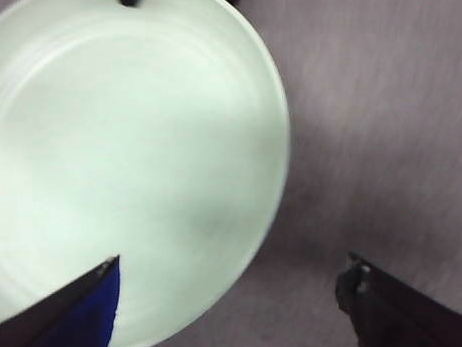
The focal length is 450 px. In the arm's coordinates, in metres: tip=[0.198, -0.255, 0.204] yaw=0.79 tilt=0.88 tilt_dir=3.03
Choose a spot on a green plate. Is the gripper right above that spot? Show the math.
Green plate: pixel (105, 158)
Spot straight below the gripper: (434, 301)
Gap right in the image ≈ -0.130 m
Gap up in the image ≈ 0.078 m
Image right, in the arm's axes = (cos(yaw), sin(yaw)) = (cos(0.79), sin(0.79)) = (0.704, 0.710)
Image up, in the arm's axes = (-sin(yaw), cos(yaw)) = (-0.710, 0.704)
Move = gap right × image right + gap up × image up = -0.130 × (0.704, 0.710) + 0.078 × (-0.710, 0.704) = (-0.147, -0.037) m
Goal = tip + move = (0.198, -0.255) + (-0.147, -0.037) = (0.051, -0.292) m
Length of the move = √((-0.147)² + (-0.037)²) = 0.152 m
Lined up (within 0.02 m)? 0.152 ≥ 0.02, so no
